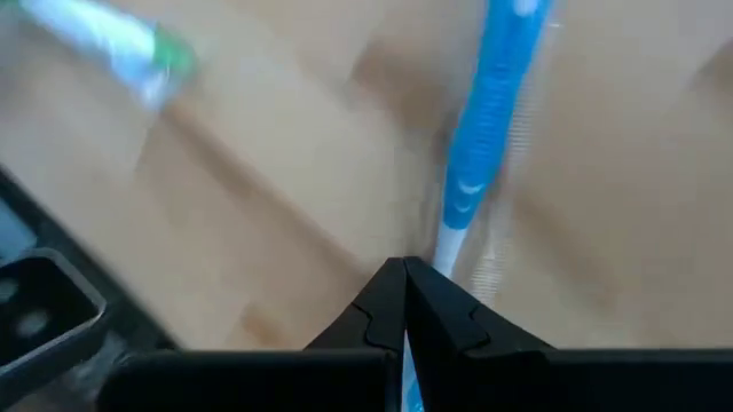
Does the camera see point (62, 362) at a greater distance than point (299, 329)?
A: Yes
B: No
A: Yes
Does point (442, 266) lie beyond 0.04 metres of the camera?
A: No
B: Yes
B: Yes
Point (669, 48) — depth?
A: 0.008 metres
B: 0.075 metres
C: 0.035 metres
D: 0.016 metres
B: 0.075 metres
